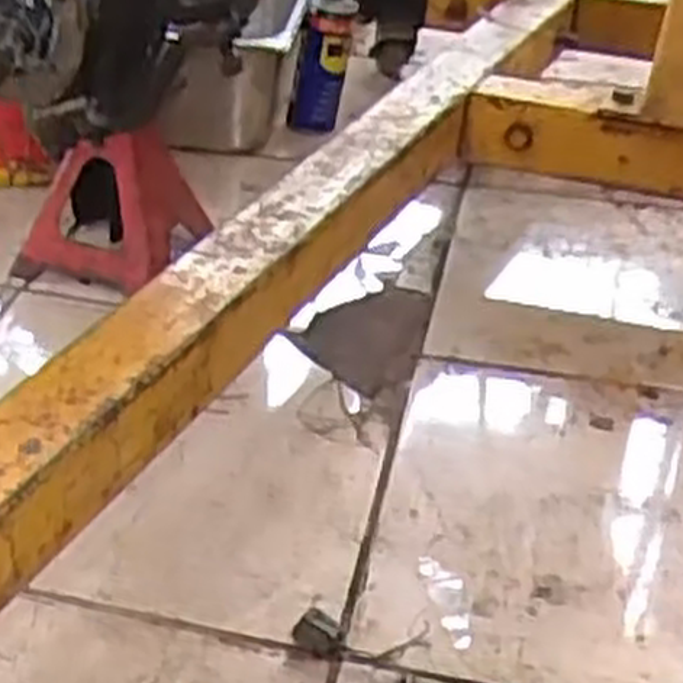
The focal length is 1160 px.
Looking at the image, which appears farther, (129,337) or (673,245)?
(673,245)

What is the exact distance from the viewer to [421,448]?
99.0 cm

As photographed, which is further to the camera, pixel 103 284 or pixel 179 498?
pixel 103 284

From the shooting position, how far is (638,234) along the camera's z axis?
4.542 feet

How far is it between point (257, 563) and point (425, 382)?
29.9 centimetres

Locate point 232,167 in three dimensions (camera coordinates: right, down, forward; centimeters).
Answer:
(-13.5, -21.1, 144.7)

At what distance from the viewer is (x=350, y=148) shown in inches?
42.84

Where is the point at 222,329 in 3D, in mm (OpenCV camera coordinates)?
(-88, -8, 858)

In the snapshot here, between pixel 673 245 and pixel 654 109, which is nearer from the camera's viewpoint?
pixel 654 109

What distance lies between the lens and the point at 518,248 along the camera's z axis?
4.444 feet

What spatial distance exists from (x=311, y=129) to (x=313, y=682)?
0.910m

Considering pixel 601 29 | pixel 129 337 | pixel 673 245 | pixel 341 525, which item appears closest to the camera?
pixel 129 337

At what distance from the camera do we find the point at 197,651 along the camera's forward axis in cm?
78.2

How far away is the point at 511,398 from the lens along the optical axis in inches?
42.54

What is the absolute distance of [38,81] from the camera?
91.4 cm

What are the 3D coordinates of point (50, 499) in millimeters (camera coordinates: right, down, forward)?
(-174, 94, 677)

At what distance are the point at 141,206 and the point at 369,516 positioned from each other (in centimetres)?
39.1

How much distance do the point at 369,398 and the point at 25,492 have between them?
18.87 inches

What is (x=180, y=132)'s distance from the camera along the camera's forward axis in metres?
1.421

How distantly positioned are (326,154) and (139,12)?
0.217 m

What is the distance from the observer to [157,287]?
2.806ft

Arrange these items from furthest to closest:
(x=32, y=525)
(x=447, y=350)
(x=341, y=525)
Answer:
(x=447, y=350)
(x=341, y=525)
(x=32, y=525)

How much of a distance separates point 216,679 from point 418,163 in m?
0.563
